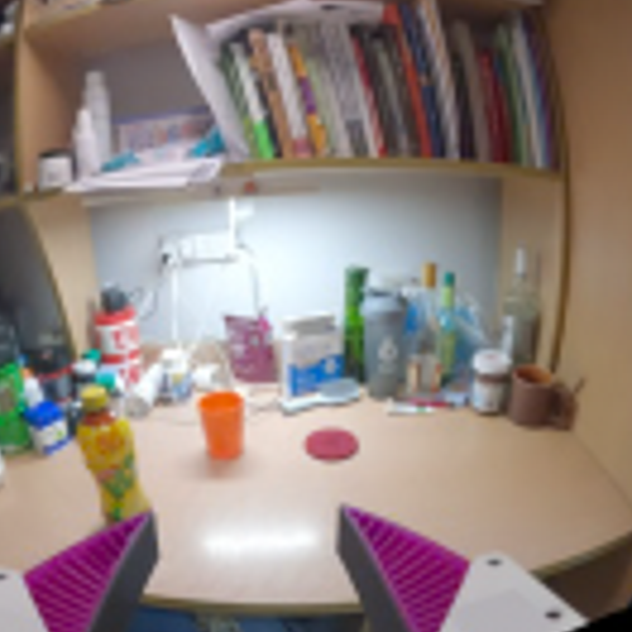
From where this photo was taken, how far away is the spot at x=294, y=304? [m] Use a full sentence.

The range from the camera to the spot at x=294, y=304 is 1.072 m.

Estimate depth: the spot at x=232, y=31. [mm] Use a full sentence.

The spot at x=232, y=31 has a depth from the camera of 600 mm.

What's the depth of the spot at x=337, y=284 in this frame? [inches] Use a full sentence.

The distance from the camera to the spot at x=337, y=284 is 41.9 in.

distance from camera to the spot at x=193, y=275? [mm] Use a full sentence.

The spot at x=193, y=275 is at a depth of 1038 mm.

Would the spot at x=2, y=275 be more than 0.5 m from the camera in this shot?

yep

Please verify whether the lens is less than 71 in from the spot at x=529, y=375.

yep

